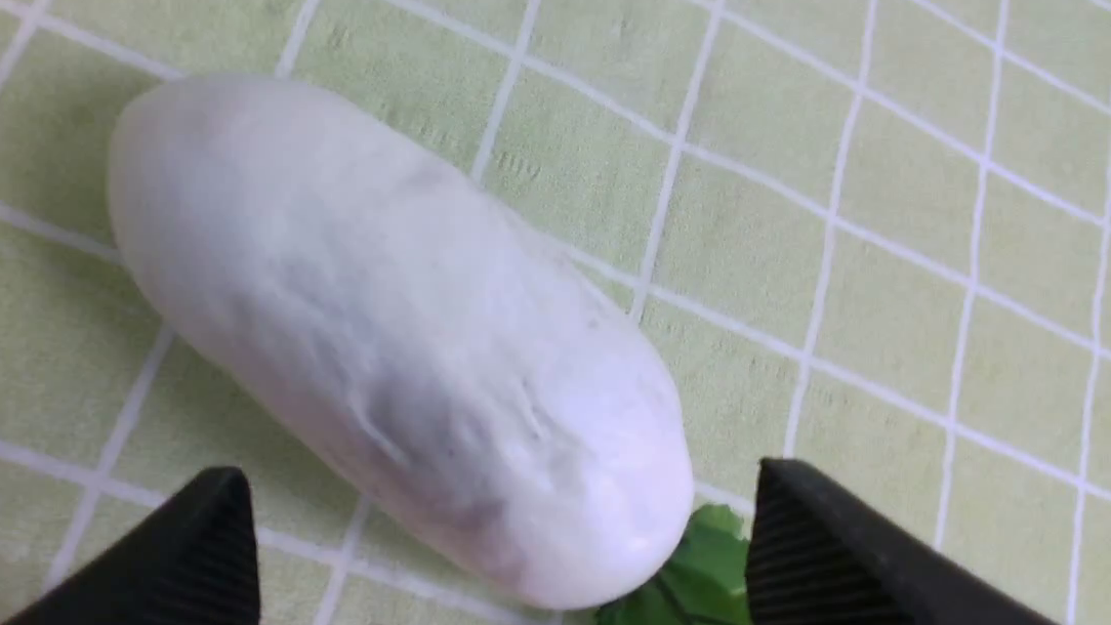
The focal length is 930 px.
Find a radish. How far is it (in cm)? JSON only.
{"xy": [398, 316], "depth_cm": 14.4}
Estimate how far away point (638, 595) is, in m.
0.184
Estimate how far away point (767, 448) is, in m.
0.220
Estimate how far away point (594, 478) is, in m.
0.150
